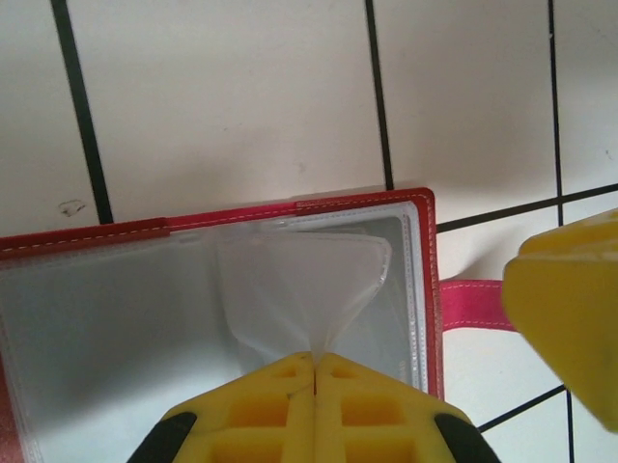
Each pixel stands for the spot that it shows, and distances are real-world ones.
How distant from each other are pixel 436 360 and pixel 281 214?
95mm

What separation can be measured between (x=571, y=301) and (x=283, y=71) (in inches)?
4.17

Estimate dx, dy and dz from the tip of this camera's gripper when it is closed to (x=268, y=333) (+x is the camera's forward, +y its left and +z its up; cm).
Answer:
(3.1, 1.4, 0.2)

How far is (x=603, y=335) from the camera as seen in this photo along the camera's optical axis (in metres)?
0.068

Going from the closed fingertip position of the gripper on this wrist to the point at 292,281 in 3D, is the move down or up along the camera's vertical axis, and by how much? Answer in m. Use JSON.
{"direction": "up", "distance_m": 0.018}

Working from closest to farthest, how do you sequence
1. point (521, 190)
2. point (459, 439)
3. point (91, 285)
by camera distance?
point (459, 439) < point (91, 285) < point (521, 190)

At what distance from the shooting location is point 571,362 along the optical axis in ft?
0.246

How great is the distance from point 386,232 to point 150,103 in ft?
0.309

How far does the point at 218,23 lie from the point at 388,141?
0.237ft

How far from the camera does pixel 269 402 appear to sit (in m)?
0.071

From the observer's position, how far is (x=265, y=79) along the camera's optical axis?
0.127m

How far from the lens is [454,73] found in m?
0.157

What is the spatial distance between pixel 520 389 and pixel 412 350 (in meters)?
0.076

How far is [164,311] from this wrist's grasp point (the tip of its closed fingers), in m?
0.050

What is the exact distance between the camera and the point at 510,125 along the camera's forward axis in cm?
17.2

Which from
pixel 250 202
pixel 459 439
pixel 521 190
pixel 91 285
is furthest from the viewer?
pixel 521 190

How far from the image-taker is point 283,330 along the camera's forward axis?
124 millimetres

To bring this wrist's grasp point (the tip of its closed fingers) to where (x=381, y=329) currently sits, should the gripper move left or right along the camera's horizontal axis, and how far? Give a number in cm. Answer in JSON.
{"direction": "right", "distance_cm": 2.8}

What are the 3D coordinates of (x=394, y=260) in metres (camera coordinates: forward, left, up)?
(0.151, -0.035, -0.011)

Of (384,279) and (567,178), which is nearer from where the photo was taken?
(384,279)

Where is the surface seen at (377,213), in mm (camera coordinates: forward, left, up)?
(148, -27, 8)

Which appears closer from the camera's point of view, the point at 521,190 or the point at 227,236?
the point at 227,236

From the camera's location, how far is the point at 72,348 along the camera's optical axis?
0.105m

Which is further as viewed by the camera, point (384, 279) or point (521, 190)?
point (521, 190)

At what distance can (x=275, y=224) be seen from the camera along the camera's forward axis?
13.0cm

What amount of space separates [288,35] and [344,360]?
106 millimetres

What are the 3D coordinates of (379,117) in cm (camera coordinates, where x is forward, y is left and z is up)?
(14.5, -2.8, 4.4)
